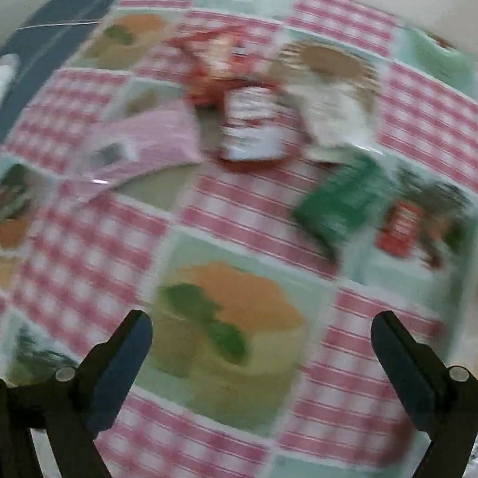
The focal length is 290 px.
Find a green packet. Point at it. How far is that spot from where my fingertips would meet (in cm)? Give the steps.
Where the fingertips would meet: at (258, 309), depth ≈ 13.1 cm
Green packet: at (351, 196), depth ≈ 18.5 cm
Forward = object depth − fingertip depth = 18.5 − 13.1 = 5.4 cm
Right of the fingertips ≈ 6.1 cm
Down from the fingertips ≈ -6.0 cm
Total distance = √(forward² + right² + down²) = √(5.4² + 6.1² + (-6.0)²) = 10.1 cm
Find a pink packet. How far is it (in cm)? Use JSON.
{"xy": [161, 138], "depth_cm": 19.0}
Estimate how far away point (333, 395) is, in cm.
17.1
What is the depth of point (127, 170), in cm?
19.3
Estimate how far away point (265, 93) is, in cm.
21.1
